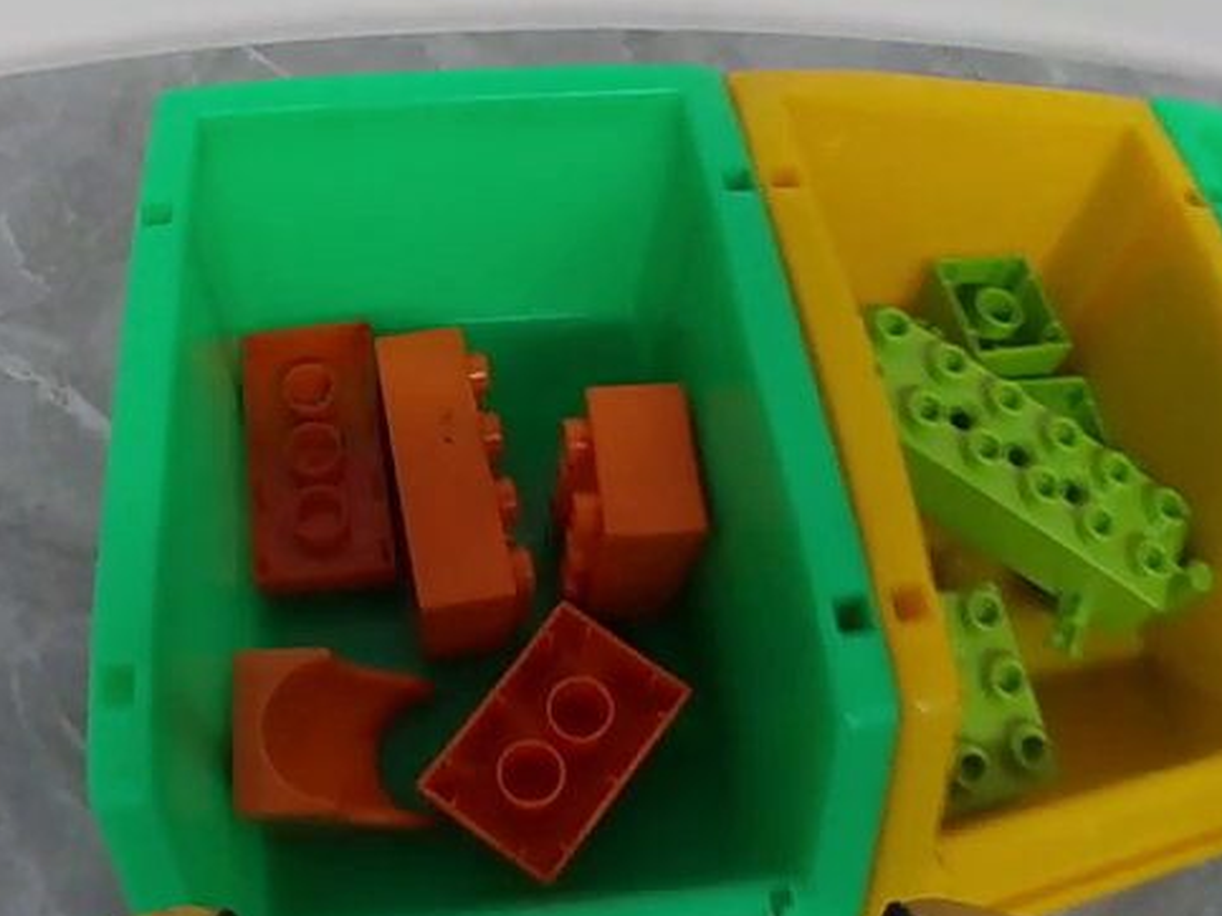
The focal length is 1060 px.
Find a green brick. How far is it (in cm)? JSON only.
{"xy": [987, 299], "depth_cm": 26.6}
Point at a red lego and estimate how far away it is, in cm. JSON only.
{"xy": [537, 765], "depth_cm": 19.9}
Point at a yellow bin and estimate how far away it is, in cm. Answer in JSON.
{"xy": [1190, 727], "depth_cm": 21.9}
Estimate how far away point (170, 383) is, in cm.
16.9
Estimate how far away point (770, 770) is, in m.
0.184
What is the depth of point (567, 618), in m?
0.209
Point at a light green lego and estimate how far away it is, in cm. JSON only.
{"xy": [1000, 466], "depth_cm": 21.9}
